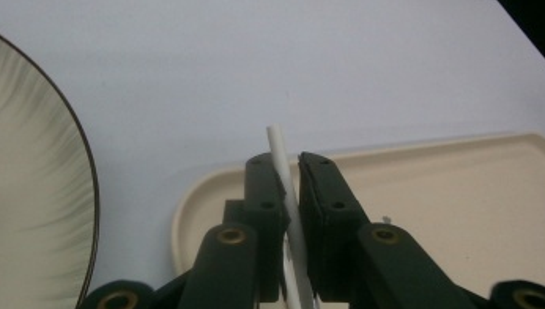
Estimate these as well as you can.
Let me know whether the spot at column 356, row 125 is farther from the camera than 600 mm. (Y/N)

N.

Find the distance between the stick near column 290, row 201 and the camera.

94 mm.

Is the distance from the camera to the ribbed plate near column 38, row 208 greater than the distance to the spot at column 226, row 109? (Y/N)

N.

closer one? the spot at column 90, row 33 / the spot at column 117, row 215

The spot at column 117, row 215.

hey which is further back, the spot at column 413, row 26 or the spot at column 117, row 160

The spot at column 413, row 26.

